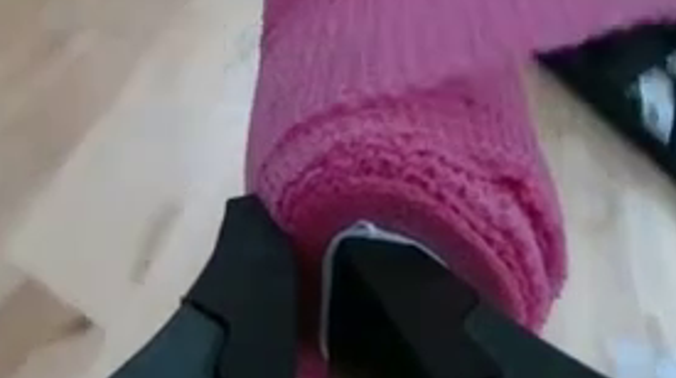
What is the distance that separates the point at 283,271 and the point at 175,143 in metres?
0.237

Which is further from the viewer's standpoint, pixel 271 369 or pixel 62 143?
pixel 62 143

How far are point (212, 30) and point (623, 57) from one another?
0.339 meters

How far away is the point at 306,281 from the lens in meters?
0.096

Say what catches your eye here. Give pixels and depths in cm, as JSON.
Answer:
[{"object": "stubby roll", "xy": [406, 138], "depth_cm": 10.0}]

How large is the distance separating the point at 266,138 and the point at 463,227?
0.028m

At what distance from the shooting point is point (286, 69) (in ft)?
0.372

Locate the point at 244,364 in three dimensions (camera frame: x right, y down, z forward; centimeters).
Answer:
(-0.8, 1.4, 6.4)

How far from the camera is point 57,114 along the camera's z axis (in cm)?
27.8

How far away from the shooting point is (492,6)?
0.119 m

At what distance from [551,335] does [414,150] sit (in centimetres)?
33.9

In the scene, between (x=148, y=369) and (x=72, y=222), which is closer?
(x=148, y=369)

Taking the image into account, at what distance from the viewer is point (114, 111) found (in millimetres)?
297

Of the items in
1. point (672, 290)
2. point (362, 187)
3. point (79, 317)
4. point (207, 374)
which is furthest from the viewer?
point (672, 290)

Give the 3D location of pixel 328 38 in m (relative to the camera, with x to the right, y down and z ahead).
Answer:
(-0.002, -0.022, 0.114)

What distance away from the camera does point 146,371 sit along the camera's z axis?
6.2 centimetres

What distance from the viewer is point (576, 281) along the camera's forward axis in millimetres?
459

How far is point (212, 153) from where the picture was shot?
12.71 inches
